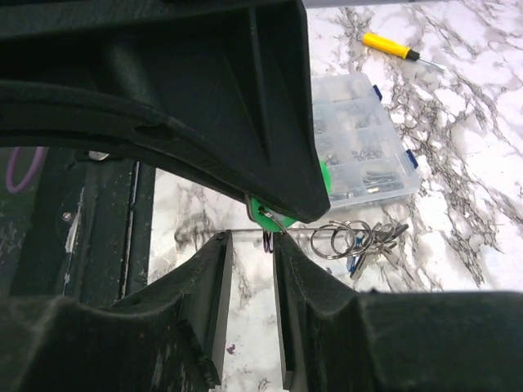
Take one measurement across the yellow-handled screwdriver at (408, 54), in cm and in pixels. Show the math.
Real size ≈ 15.0 cm
Endpoints: (363, 37), (446, 68)
Size in the image = √((446 - 363)² + (68 - 37)²) = 89 px
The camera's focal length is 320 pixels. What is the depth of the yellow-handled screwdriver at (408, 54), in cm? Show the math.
Distance = focal length · real size / size in the image = 320 · 15.0 / 89 = 53.9 cm
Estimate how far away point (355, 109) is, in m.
0.479
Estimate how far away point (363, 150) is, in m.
0.436
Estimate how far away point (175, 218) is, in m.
0.407
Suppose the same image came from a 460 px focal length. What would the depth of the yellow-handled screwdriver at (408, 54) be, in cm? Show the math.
Distance = focal length · real size / size in the image = 460 · 15.0 / 89 = 77.5 cm
